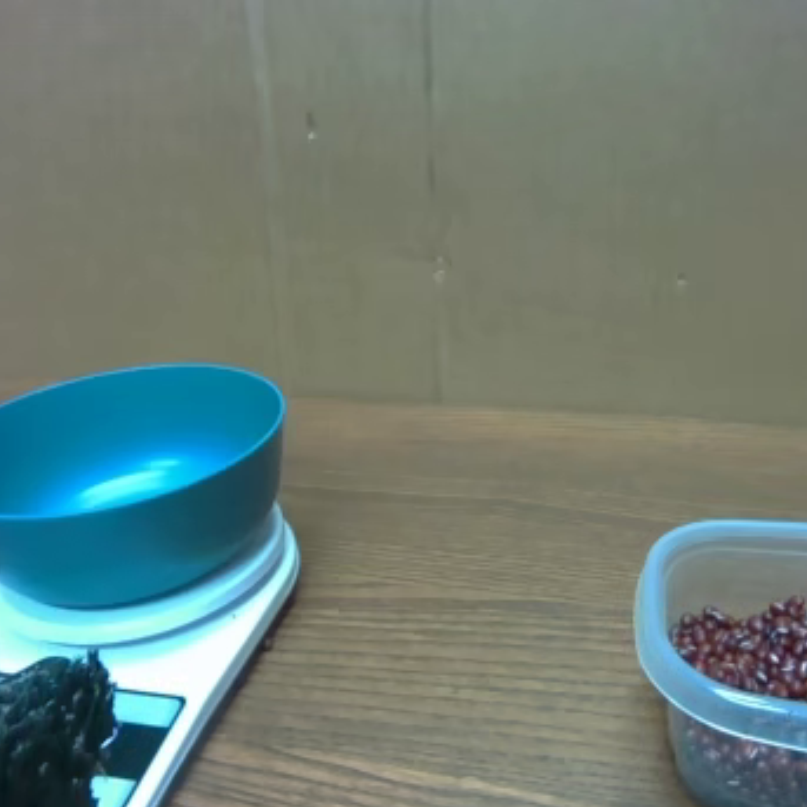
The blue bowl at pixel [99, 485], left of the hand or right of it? Left
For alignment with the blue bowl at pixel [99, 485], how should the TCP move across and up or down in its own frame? Left: 224 millimetres and down: 146 millimetres
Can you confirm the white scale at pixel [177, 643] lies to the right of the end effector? No
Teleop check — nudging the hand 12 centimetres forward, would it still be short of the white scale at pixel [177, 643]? Yes
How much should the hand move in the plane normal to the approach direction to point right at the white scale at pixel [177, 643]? Left: 142 millimetres and down: 168 millimetres
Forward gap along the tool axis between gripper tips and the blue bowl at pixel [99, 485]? 311 millimetres
